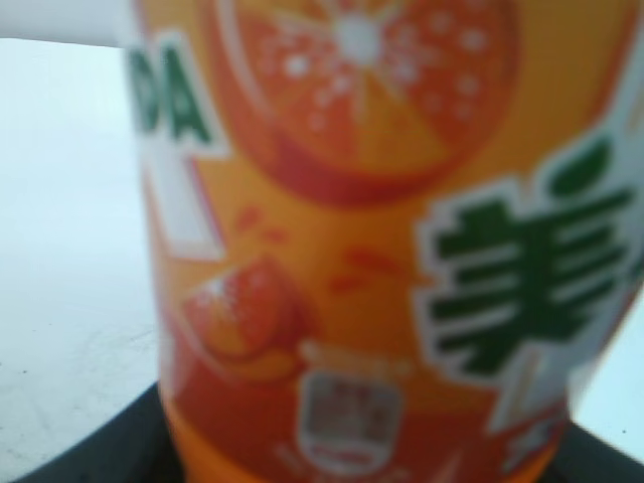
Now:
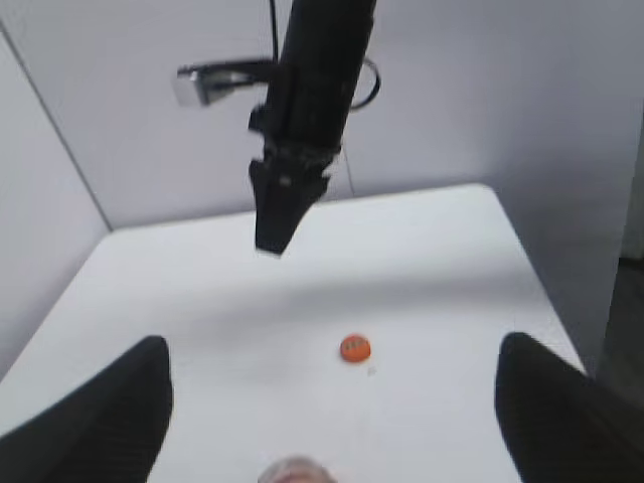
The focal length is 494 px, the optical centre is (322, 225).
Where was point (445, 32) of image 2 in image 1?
out of view
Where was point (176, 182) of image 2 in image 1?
out of view
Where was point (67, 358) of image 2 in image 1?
out of view
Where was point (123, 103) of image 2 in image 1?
out of view
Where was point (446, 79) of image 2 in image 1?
out of view
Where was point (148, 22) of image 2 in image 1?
out of view
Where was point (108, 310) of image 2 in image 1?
out of view
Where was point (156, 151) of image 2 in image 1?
out of view
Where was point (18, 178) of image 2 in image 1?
out of view
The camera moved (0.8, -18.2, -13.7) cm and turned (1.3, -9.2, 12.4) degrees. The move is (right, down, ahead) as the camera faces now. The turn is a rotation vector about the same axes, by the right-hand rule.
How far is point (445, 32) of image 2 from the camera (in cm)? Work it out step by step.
In image 1: out of view, so can't triangulate
Depth ≈ 64.6 cm
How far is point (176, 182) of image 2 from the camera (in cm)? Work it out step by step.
In image 1: out of view, so can't triangulate
Depth ≈ 80.6 cm
